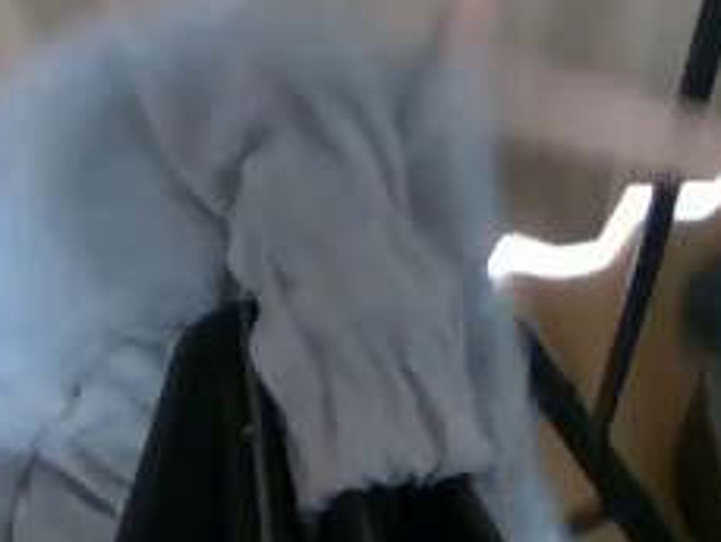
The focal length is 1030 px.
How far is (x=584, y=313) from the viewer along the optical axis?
1.352 meters

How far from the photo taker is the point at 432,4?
100.3 centimetres

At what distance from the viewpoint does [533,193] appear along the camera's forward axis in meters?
1.288

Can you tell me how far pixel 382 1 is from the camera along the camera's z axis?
97.5 centimetres
